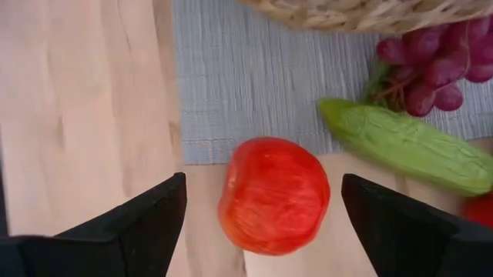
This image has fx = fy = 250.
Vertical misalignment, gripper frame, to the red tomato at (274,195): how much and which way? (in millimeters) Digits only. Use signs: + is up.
-20

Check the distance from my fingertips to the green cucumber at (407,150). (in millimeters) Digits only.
113

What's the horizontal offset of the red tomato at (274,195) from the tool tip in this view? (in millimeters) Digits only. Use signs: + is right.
6

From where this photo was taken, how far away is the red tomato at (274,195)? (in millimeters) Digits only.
134

